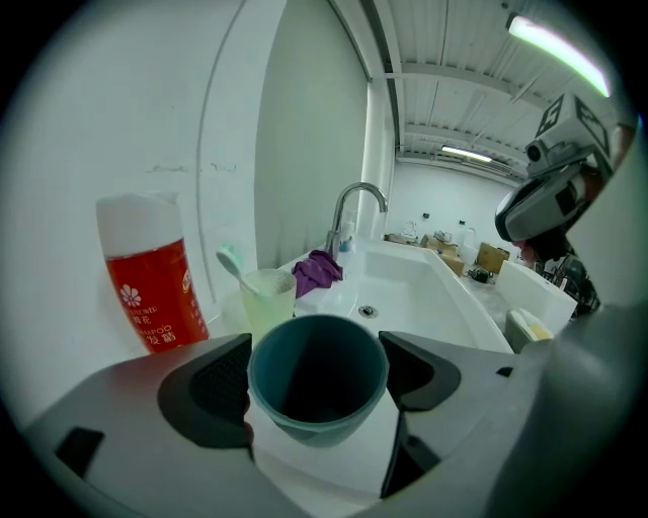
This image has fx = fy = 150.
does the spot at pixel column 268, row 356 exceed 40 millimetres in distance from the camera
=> Yes.
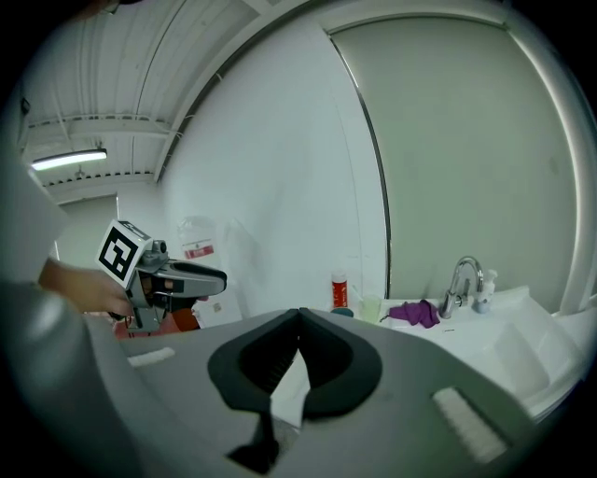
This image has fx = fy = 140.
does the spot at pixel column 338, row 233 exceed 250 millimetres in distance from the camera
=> Yes.
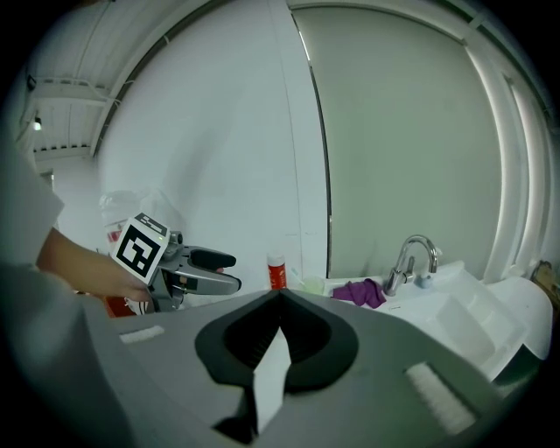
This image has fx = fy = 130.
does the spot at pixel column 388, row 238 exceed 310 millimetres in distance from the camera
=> Yes.
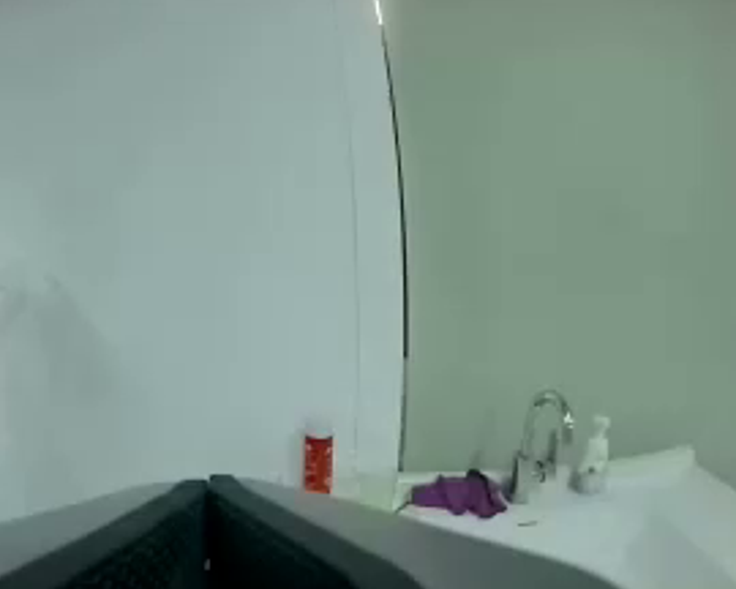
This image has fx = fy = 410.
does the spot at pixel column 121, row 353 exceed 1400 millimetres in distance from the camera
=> No.
